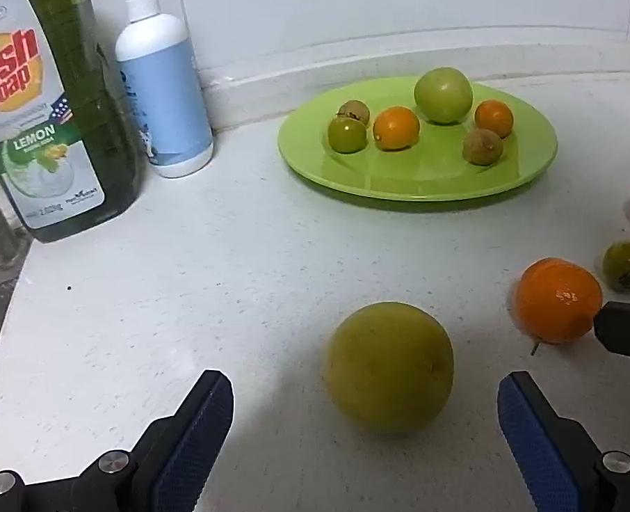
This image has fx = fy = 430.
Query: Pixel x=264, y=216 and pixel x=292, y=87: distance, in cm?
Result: 17.9 cm
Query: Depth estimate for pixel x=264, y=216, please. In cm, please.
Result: 28.3 cm
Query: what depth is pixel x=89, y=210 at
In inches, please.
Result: 11.8 in
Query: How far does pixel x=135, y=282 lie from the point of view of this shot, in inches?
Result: 9.9 in
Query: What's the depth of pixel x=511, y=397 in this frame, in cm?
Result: 9.9 cm
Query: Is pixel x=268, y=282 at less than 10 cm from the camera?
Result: nope
